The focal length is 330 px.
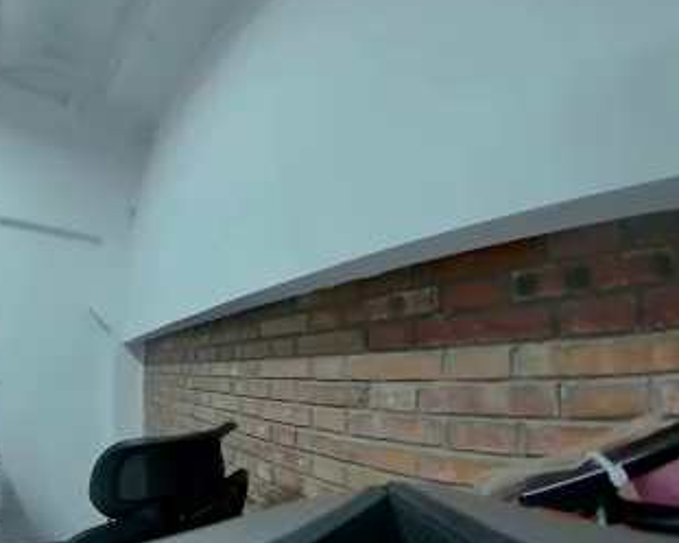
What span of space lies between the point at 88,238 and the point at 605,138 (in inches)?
108.97

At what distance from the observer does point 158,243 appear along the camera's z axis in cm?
157.7

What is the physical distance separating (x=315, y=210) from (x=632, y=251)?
0.528 metres

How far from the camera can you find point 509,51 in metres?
0.393

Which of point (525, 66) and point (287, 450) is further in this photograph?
point (287, 450)

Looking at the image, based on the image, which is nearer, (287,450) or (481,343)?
(481,343)

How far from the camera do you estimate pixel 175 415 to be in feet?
4.769

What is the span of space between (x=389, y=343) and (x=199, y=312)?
2.125 feet

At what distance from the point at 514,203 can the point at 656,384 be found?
0.986 ft

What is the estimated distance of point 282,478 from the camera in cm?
77.7

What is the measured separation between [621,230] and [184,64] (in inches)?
103.98

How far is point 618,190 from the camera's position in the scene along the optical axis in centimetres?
27.5

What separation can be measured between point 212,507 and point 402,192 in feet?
2.353

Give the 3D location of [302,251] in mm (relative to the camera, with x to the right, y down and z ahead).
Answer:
(-71, -38, 640)

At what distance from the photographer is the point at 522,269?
0.466 m

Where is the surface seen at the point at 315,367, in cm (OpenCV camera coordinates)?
(-6.0, 22.8, 76.9)

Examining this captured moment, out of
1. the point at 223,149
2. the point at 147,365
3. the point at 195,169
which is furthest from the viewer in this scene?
the point at 147,365

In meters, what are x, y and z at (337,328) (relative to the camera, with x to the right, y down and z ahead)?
(-0.006, 0.128, 0.741)

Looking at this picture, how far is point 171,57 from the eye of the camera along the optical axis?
201.2 cm

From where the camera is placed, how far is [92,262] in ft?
6.930

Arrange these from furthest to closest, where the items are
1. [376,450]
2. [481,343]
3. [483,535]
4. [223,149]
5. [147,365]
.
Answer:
[147,365], [223,149], [376,450], [481,343], [483,535]

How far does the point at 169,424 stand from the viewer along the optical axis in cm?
152.6

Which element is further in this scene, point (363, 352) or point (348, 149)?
point (363, 352)
